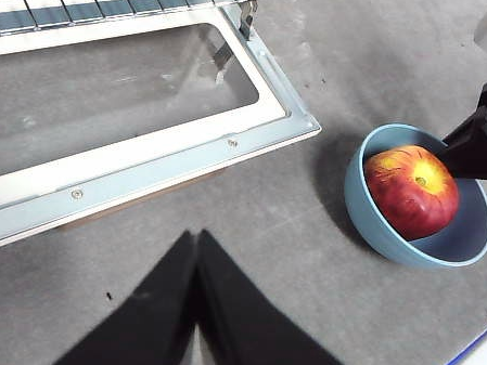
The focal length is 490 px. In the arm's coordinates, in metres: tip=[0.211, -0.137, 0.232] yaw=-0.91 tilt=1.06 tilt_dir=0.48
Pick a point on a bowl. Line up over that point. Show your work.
Bowl: at (358, 190)
Going straight down, the gripper lands: below the image
Offset right in the image ≈ 0.185 m
Offset up in the image ≈ 0.148 m
Image right, in the arm's axes = (cos(yaw), sin(yaw)) = (cos(-0.91), sin(-0.91)) = (0.614, -0.790)
Image up, in the arm's axes = (-sin(yaw), cos(yaw)) = (0.790, 0.614)
Move = offset right × image right + offset up × image up = 0.185 × (0.614, -0.790) + 0.148 × (0.790, 0.614) = (0.231, -0.055) m
Goal = tip + move = (0.211, -0.137) + (0.231, -0.055) = (0.442, -0.192) m
Length of the move = √(0.231² + (-0.055)²) = 0.237 m
Lined up already (within 0.02 m)? 0.237 ≥ 0.02, so no
